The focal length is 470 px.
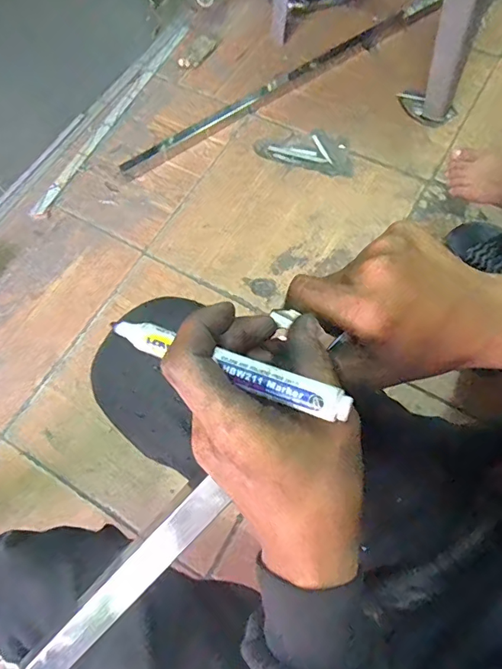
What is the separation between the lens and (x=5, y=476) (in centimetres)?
72.8

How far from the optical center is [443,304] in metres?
0.246

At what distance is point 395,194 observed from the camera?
91.8 centimetres

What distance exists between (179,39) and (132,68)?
139 millimetres

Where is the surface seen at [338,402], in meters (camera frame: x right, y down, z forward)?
(0.039, 0.030, 0.207)

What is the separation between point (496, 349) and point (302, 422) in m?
0.127

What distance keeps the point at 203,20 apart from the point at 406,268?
119.0 cm

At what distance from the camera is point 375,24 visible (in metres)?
1.178

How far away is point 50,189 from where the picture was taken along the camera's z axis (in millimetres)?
961

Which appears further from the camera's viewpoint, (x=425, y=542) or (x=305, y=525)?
(x=425, y=542)

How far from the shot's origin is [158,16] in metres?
1.126

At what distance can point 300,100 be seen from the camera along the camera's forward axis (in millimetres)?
1045

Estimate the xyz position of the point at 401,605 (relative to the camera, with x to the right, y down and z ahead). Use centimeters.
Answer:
(10.6, 19.1, 32.7)

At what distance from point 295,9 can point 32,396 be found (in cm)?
108.2

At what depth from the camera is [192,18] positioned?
1.157m

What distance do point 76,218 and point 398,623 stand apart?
2.848 feet

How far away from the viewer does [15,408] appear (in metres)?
0.779

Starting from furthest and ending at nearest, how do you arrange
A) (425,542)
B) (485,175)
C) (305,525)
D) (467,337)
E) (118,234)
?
(118,234) → (485,175) → (425,542) → (467,337) → (305,525)

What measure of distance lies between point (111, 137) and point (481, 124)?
803 mm

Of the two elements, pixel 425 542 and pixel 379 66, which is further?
pixel 379 66

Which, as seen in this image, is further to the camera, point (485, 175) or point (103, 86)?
point (103, 86)

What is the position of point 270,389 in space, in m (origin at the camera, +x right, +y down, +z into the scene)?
(0.009, 0.025, 0.214)

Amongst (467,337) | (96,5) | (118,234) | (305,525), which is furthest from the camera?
(96,5)
